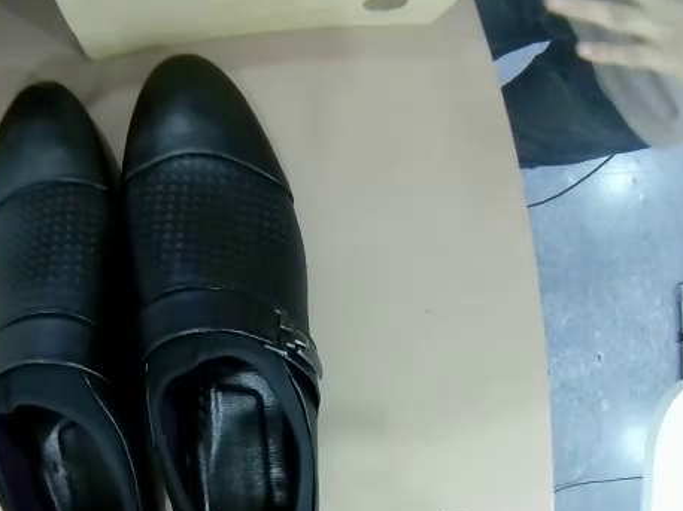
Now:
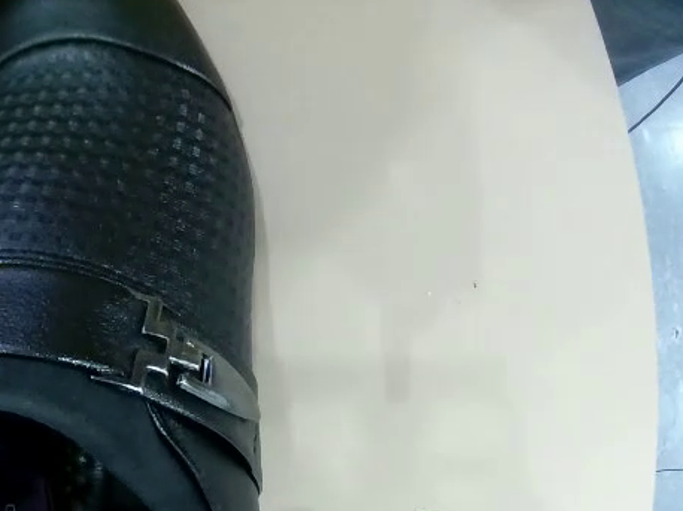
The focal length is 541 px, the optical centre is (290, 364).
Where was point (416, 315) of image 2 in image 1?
[391, 327]
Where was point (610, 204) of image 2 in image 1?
[511, 259]
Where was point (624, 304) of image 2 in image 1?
[519, 321]
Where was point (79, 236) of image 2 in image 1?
[238, 275]
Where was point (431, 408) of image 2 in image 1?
[400, 384]
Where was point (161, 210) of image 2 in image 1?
[271, 264]
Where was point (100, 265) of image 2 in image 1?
[251, 291]
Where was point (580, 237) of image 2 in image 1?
[491, 280]
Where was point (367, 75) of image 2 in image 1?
[366, 180]
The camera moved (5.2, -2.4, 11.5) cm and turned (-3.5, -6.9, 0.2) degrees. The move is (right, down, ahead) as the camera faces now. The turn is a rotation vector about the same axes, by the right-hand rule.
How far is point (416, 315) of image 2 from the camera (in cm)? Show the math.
In image 1: (391, 327)
Lens distortion: small
With the camera's turn undone = (391, 327) rotated by (3.5, 6.9, -0.2) degrees = (461, 291)
Shift in x = 461 - 416 = 45 px
Pixels from centre = 461 - 290 = 171 px
Depth = (focal length · move right - pixels from centre · move ahead) / shift = (541 · 5.2 - 171 · 11.5) / 45 = (2813.2 - 1966.5) / 45 = 846.7 / 45 = 18.8 cm
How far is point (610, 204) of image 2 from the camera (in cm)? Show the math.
In image 1: (511, 259)
Lens distortion: too large to triangulate
Depth ≈ 17.6 cm
